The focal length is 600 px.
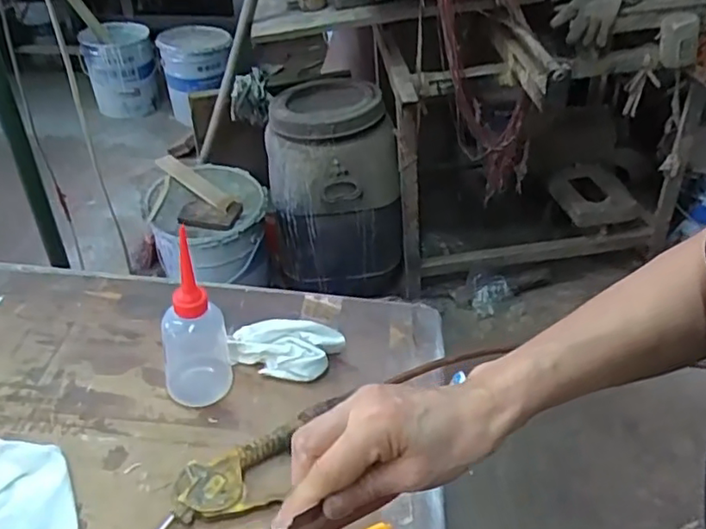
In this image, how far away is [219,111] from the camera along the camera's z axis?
5.156 feet

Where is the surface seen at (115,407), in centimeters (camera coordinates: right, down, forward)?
(-22.5, 13.6, 56.7)

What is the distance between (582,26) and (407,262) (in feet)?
2.33

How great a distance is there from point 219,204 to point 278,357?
97.2 centimetres

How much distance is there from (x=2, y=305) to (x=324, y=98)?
943 mm

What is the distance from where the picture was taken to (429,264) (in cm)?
160.7

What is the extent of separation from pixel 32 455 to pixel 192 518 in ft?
0.49

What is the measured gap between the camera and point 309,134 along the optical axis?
54.30 inches

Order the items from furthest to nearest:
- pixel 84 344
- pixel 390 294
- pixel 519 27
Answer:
pixel 390 294 → pixel 519 27 → pixel 84 344

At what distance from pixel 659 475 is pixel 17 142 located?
1.42 meters

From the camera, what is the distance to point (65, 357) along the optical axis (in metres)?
0.61

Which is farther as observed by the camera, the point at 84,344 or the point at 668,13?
the point at 668,13

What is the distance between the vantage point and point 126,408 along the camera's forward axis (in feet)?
1.86

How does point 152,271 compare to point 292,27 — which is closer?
point 292,27

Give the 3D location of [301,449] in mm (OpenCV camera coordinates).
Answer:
(-27, 98, 317)

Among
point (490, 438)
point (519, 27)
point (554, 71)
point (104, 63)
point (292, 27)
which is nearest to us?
point (490, 438)

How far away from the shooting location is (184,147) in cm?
232.6

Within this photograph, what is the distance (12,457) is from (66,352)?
13.3 centimetres

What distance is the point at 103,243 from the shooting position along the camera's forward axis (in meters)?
1.90

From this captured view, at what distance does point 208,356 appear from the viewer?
1.994 feet

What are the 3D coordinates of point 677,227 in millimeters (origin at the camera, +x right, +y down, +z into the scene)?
(857, -97, 1581)

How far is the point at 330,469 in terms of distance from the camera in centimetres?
30.4

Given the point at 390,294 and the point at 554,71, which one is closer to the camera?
the point at 554,71
